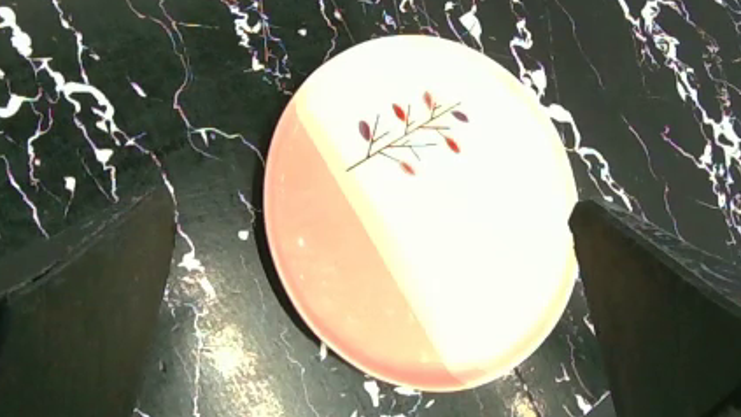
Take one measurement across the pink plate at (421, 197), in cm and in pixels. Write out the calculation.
Real size ≈ 20.5 cm
Opposite edges: (420, 37), (420, 388)
Size in pixels = 388 − 37 = 351 px
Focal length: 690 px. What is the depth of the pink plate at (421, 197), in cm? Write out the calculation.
Distance = focal length × real size ÷ size in pixels = 690 × 20.5 ÷ 351 = 40.3 cm
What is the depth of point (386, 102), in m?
0.414
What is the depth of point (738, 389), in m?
0.078
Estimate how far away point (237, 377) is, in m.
0.345
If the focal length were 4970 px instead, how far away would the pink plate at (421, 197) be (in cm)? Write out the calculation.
Distance = focal length × real size ÷ size in pixels = 4970 × 20.5 ÷ 351 = 290.3 cm
